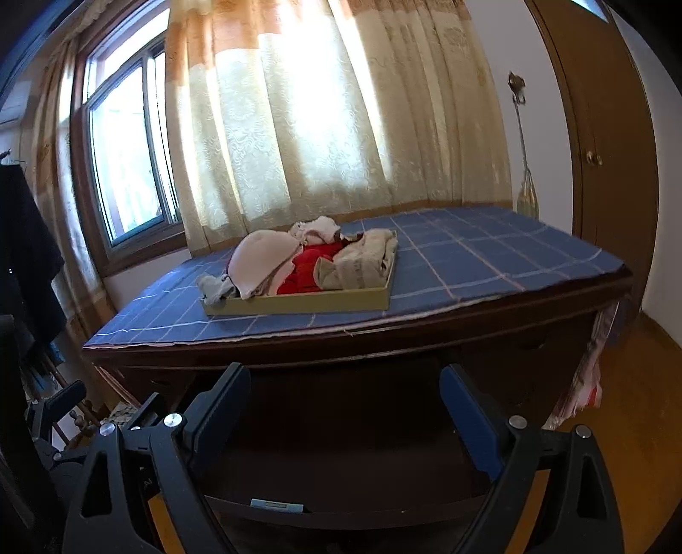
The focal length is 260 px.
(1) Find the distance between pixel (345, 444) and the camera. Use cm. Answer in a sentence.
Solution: It's about 32.8 cm away.
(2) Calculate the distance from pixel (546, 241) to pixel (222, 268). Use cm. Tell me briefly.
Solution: Straight line: 78.4 cm.
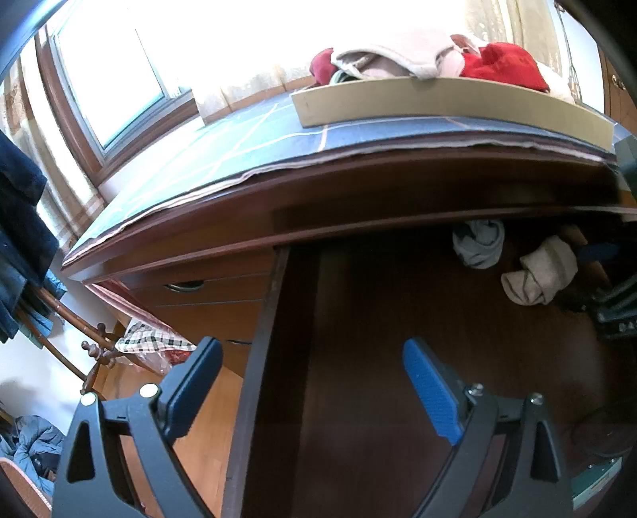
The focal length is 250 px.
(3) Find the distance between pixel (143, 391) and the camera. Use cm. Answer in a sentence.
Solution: It's about 6.3 cm away.
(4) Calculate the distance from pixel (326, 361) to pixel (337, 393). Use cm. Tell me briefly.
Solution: Straight line: 3.3 cm.
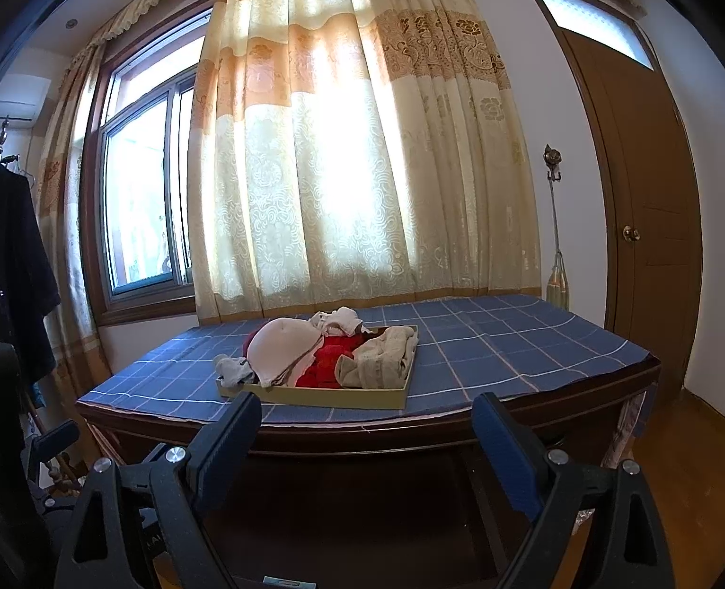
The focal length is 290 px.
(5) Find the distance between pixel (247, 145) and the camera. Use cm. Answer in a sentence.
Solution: It's about 78.9 cm away.
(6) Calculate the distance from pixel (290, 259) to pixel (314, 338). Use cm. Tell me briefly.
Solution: Straight line: 47.0 cm.
